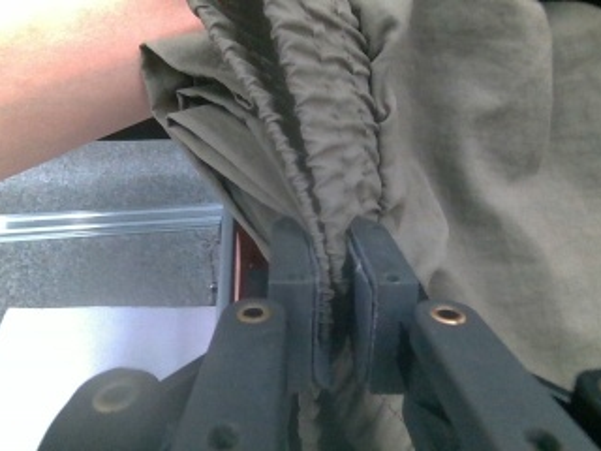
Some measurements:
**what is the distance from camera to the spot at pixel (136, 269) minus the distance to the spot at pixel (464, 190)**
The extra depth of the spot at pixel (136, 269) over the spot at pixel (464, 190) is 85 cm.

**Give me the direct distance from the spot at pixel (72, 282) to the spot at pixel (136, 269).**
The spot at pixel (136, 269) lies at a distance from the spot at pixel (72, 282) of about 15 cm.

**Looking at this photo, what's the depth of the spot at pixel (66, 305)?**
The depth of the spot at pixel (66, 305) is 94 cm.

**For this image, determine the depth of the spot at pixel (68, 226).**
The spot at pixel (68, 226) is at a depth of 109 cm.

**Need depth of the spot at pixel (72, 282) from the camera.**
Measured from the camera, the spot at pixel (72, 282) is 98 cm away.

